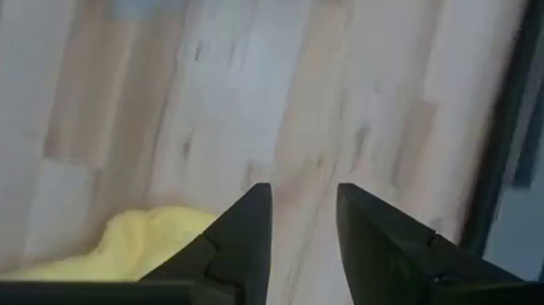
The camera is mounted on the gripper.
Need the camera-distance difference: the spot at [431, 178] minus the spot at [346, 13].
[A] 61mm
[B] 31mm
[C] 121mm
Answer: A
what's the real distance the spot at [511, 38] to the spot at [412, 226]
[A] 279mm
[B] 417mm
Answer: B
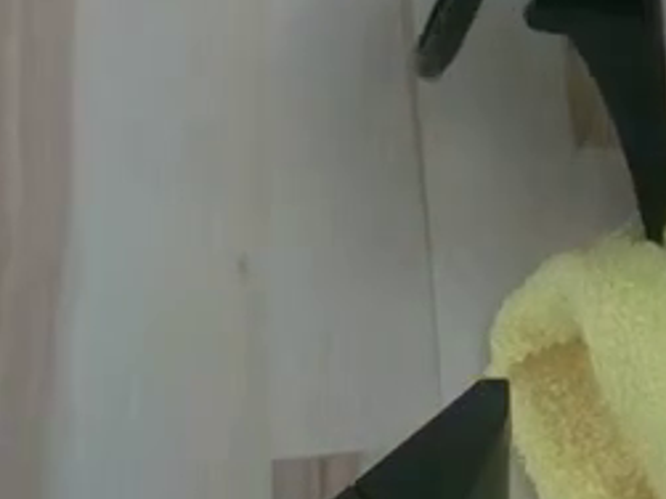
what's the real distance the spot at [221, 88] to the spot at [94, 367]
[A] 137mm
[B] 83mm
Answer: B
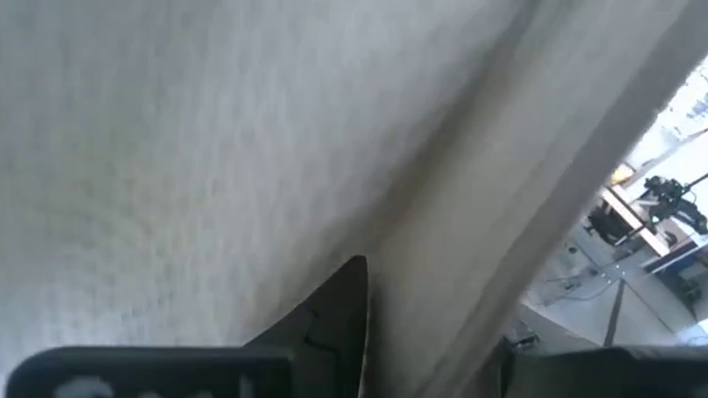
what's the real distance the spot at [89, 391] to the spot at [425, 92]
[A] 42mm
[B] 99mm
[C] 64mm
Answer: B
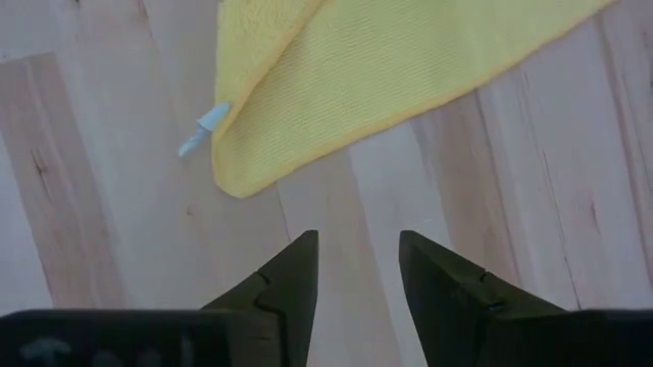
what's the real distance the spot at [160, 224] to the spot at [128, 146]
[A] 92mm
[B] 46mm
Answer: B
